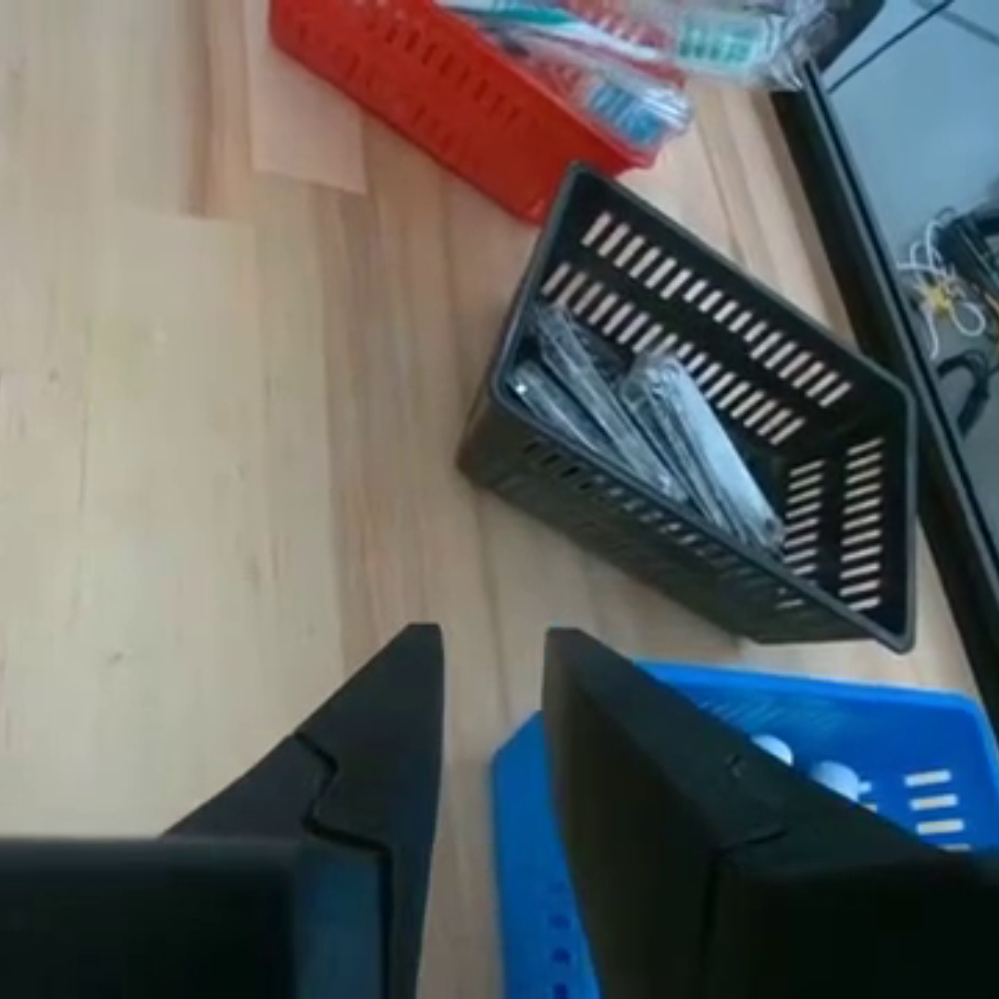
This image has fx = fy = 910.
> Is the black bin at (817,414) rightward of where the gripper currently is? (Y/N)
Y.
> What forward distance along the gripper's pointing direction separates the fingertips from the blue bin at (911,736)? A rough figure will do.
13 centimetres.
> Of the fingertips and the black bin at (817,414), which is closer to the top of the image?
The black bin at (817,414).
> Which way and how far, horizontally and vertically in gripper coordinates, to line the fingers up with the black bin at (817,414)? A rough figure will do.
Right by 14 centimetres, down by 3 centimetres.
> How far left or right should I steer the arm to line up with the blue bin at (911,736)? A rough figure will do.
Right by 14 centimetres.
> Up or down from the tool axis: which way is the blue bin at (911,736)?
Down.
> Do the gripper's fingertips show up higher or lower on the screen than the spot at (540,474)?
Lower.
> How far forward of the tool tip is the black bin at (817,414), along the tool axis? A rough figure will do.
23 centimetres.
